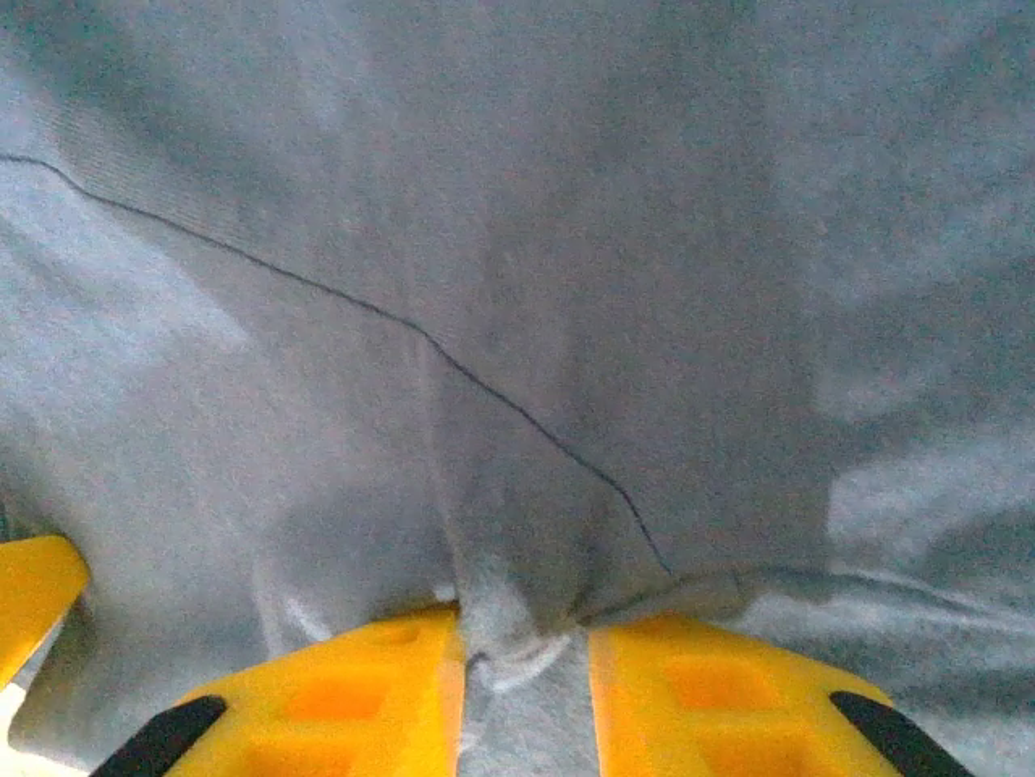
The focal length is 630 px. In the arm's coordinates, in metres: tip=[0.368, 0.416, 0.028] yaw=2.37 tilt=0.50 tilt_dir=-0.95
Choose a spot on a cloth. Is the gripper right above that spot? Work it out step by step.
Cloth: pixel (502, 486)
Where the gripper would land: (527, 627)
Offset right in the picture ≈ -0.006 m
Offset up in the picture ≈ 0.021 m
Picture right, in the arm's axes = (cos(yaw), sin(yaw)) = (cos(2.37), sin(2.37)) = (-0.717, 0.697)
Picture up, in the arm's axes = (-sin(yaw), cos(yaw)) = (-0.697, -0.717)
Move = offset right × picture right + offset up × picture up = -0.006 × (-0.717, 0.697) + 0.021 × (-0.697, -0.717) = (-0.010, -0.019) m
New position = tip + move = (0.368, 0.416) + (-0.010, -0.019) = (0.358, 0.397) m
Distance to move = √((-0.010)² + (-0.019)²) = 0.021 m
Lined up (within 0.02 m)? 0.021 ≥ 0.02, so no
